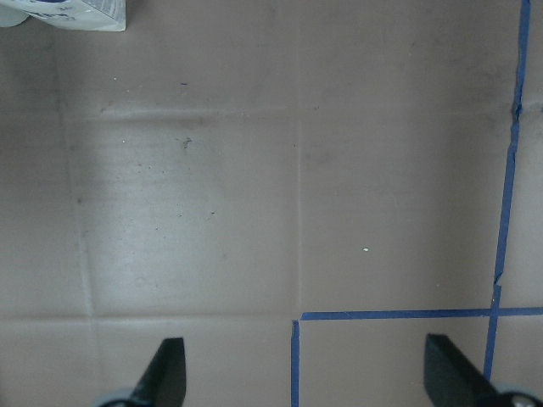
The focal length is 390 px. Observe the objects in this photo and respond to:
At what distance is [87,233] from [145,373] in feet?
1.21

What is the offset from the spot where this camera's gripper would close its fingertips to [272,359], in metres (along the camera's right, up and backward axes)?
(-0.012, -0.131, -0.319)

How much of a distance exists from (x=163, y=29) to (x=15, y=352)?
1.379 feet

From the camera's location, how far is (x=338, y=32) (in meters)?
0.40

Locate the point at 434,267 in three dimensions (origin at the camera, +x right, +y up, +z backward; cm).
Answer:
(18.7, -7.2, -45.4)

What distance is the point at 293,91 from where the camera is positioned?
1.357 ft

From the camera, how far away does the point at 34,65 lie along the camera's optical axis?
0.41 m

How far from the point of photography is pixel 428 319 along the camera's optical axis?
46.8 centimetres

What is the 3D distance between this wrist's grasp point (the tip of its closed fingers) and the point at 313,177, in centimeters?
28.8

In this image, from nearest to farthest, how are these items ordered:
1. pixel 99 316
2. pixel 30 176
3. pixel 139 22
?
pixel 139 22 < pixel 30 176 < pixel 99 316

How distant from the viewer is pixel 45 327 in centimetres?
47.2

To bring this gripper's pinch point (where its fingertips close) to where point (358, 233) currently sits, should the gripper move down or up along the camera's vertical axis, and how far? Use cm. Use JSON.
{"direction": "up", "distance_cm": 2.5}

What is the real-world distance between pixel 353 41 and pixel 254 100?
0.12 meters

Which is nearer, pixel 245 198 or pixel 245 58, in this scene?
pixel 245 58

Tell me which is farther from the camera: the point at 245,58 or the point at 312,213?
the point at 312,213

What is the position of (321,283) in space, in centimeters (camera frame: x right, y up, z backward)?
(5.7, -9.2, -45.9)

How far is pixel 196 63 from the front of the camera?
1.338 ft

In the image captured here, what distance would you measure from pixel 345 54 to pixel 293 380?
38.3cm

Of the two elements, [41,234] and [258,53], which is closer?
[258,53]

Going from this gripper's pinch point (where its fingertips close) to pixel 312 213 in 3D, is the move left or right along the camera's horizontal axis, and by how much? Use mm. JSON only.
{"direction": "right", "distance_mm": 33}

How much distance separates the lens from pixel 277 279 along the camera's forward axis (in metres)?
0.46

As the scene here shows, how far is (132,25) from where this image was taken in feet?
1.31

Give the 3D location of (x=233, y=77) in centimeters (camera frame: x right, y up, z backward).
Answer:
(-4.1, 13.3, -41.1)

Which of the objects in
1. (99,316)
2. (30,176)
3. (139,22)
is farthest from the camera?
(99,316)

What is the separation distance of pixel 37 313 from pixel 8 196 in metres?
0.14

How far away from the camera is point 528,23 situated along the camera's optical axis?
0.40 meters

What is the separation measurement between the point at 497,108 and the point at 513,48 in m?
0.06
